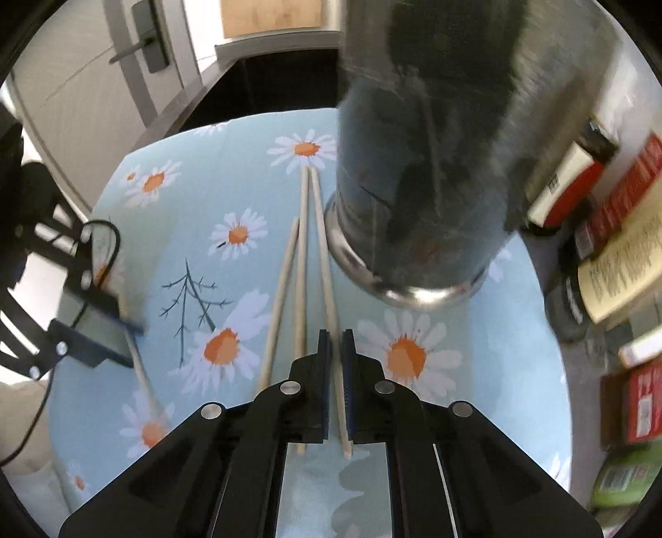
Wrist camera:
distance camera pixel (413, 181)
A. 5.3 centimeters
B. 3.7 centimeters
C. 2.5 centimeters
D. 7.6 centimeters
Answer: D
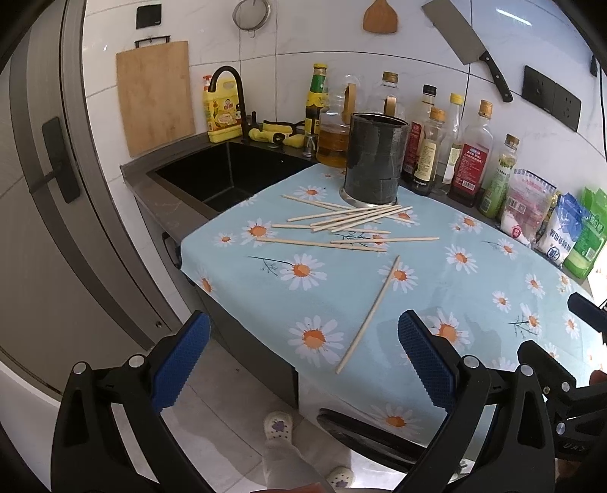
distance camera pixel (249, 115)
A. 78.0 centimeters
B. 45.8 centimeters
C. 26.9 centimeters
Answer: A
